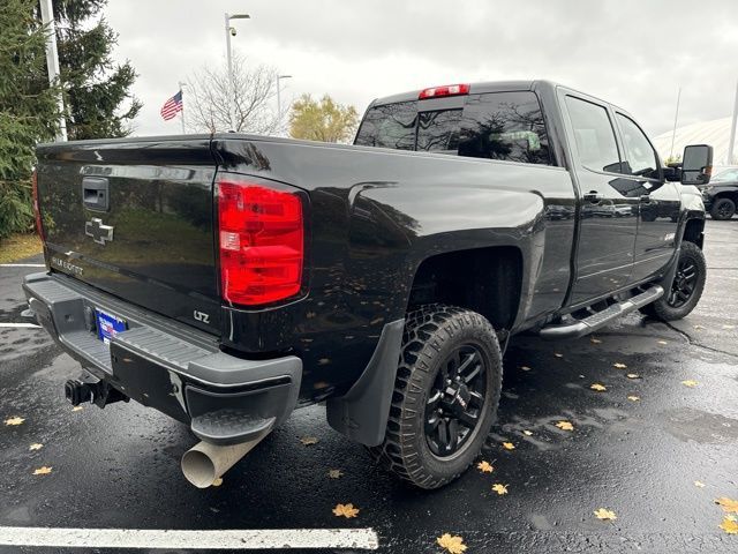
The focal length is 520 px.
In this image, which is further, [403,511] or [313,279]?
[403,511]

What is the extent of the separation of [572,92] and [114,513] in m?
3.70

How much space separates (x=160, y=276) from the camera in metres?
2.14

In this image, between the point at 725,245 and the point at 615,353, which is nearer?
the point at 615,353

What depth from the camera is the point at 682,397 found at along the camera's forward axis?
12.4 ft

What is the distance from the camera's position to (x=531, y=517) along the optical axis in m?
2.43

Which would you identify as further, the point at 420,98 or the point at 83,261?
the point at 420,98

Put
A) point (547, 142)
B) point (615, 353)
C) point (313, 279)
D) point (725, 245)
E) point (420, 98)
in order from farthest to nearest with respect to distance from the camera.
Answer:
point (725, 245) → point (615, 353) → point (420, 98) → point (547, 142) → point (313, 279)

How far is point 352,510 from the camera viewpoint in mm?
2469

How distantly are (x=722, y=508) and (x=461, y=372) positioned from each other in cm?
140

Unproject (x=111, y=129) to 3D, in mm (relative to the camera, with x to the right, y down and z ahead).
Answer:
(-6282, -3584, 12609)

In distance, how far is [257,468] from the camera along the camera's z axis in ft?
9.27

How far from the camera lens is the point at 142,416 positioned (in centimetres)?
338

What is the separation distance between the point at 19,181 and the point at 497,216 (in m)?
9.73

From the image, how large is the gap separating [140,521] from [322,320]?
137 cm

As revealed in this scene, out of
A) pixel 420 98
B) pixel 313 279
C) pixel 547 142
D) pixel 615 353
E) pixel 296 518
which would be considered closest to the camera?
pixel 313 279

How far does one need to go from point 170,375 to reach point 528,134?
2.63m

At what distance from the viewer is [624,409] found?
359 centimetres

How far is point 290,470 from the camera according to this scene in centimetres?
280

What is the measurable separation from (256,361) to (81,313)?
134 cm

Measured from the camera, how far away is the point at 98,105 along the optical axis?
12.7 metres

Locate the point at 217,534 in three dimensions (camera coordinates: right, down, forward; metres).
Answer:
(-0.67, 1.14, 2.29)

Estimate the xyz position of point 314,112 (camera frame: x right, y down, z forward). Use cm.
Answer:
(-500, -1501, 4725)
